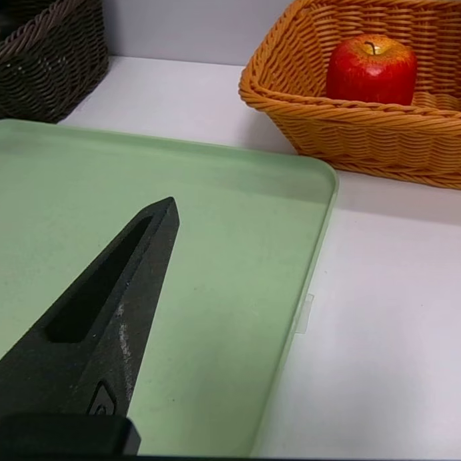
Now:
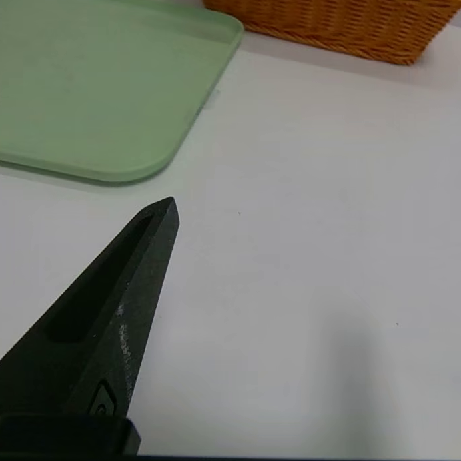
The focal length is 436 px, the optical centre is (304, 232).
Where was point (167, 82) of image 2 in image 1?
[255, 288]
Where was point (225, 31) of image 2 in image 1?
[316, 185]
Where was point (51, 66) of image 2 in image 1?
hidden
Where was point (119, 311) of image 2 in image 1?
on the gripper
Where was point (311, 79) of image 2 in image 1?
[424, 250]
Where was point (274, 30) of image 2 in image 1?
[376, 170]
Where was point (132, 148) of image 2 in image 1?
[215, 423]
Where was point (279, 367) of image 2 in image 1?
out of view
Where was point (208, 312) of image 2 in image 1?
out of view
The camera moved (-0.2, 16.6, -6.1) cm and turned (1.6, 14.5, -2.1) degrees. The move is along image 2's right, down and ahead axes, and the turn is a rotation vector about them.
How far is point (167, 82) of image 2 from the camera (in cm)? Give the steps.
In image 1: (255, 288)
Lens distortion: small
Without the rotation = (255, 288) rotated by (-1.6, -14.5, 2.1) degrees = (134, 300)
Parallax in y = 300 - 82 = 218 px
Pixels from centre = 300 - 232 = 68 px
Depth = (focal length * move down - pixels from centre * move ahead) / parallax = (436 * 16.6 - 68 * (-6.1)) / 218 = (7237.6 - (-414.8)) / 218 = 7652.4 / 218 = 35.1 cm
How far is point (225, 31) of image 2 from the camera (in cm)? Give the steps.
In image 1: (316, 185)
Lens distortion: small
Without the rotation = (316, 185) rotated by (-1.6, -14.5, 2.1) degrees = (206, 195)
Parallax in y = 195 - 31 = 164 px
Pixels from centre = 195 - 232 = -37 px
Depth = (focal length * move down - pixels from centre * move ahead) / parallax = (436 * 16.6 - (-37) * (-6.1)) / 164 = (7237.6 - 225.7) / 164 = 7011.9 / 164 = 42.8 cm
